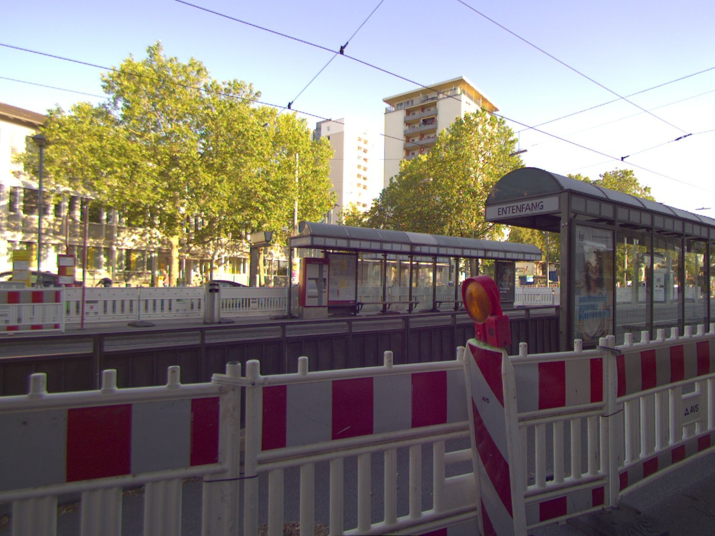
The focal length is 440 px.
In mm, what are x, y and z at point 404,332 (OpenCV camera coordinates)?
(522, 676, 4761)

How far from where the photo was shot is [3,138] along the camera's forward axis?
32.7 meters

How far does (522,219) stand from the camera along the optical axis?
8.40 metres

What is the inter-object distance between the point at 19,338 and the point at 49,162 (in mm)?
28624

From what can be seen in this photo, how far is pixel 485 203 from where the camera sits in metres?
7.67

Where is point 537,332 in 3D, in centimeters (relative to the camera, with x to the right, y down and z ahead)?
(258, 88, 611)

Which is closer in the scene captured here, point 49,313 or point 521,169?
point 521,169

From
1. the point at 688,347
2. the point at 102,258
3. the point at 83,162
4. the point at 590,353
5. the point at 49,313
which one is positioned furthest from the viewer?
the point at 102,258

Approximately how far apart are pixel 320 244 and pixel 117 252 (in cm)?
3106

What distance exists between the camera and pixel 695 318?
3140mm

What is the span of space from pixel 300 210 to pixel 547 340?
120ft

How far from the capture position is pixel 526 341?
5.89 metres

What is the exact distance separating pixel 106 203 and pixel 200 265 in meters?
13.4

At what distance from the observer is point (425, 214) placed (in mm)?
48589

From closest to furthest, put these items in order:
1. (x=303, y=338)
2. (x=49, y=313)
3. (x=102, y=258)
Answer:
(x=303, y=338)
(x=49, y=313)
(x=102, y=258)

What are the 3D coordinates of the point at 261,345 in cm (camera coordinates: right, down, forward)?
(-200, 157, 947)

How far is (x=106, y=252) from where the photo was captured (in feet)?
128

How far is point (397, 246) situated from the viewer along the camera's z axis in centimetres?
1549

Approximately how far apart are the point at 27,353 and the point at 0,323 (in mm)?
1918

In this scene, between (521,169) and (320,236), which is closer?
(521,169)

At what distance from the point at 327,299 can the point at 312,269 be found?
145 cm

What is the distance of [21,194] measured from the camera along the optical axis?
1325 inches

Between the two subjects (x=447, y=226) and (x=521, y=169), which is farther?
(x=447, y=226)
